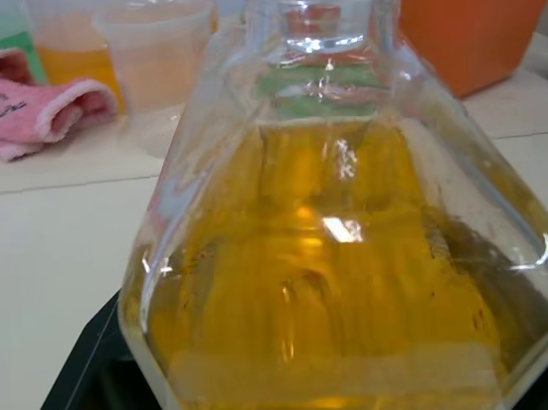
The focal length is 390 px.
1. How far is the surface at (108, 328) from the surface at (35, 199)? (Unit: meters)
Approximately 0.228 meters.
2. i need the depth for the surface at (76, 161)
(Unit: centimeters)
Approximately 27.8 centimeters.
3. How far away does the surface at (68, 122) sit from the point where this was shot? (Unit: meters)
Approximately 0.268 meters.
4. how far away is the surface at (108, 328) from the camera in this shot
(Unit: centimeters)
Approximately 6.2 centimeters.
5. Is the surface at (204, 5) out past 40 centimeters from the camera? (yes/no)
No.
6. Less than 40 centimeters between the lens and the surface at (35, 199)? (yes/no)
Yes.
